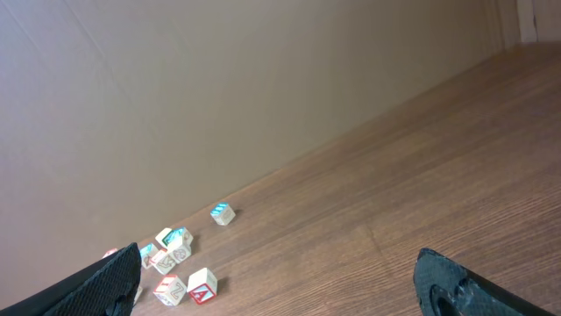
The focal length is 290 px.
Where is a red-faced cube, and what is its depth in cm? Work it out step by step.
Position in the image: (203, 282)
Edge pixels: (195, 272), (209, 300)
Span in pixels = √((209 - 195)² + (300 - 272)²) = 31 px
Actual span ≈ 4.1 cm
Depth = focal length × actual span / span in pixels = 290 × 4.1 / 31 = 38.4 cm
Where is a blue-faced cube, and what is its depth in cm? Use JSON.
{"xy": [223, 214], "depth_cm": 54.0}
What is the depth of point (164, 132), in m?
0.59
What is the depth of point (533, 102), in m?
0.41
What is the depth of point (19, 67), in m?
0.53
